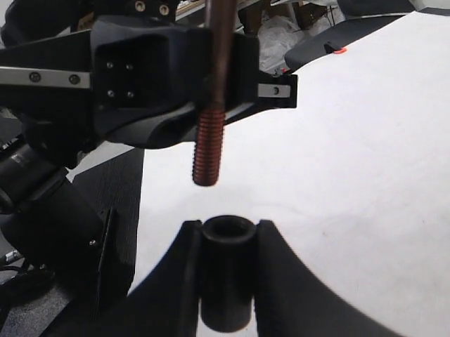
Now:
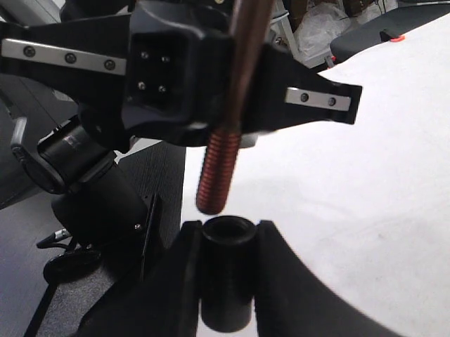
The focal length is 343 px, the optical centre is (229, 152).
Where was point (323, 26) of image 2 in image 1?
[278, 38]
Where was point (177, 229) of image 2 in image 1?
[134, 243]
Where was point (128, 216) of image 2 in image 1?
[82, 232]
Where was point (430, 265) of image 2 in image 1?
[368, 257]
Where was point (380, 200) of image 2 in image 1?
[325, 201]
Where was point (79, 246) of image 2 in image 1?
[31, 266]
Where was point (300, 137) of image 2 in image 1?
[253, 145]
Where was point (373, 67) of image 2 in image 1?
[318, 78]
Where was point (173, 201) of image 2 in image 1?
[130, 215]
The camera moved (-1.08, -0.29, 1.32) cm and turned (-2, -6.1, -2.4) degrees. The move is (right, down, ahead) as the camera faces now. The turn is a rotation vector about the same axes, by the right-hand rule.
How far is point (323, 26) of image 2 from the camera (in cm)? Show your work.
Match in image 1: (278, 38)
Lens distortion: small
With the camera's turn undone = (278, 38) rotated by (2, 6.1, 2.4) degrees = (322, 25)
Parallax in x = 322 - 323 = -1 px, too small to triangulate
Depth by eye ≈ 203.2 cm
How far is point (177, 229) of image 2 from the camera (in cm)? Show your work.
Match in image 1: (134, 243)
Lens distortion: small
With the camera's turn undone = (134, 243) rotated by (2, 6.1, 2.4) degrees = (170, 225)
Parallax in x = 170 - 177 = -7 px, too small to triangulate
Depth by eye ≈ 42.0 cm
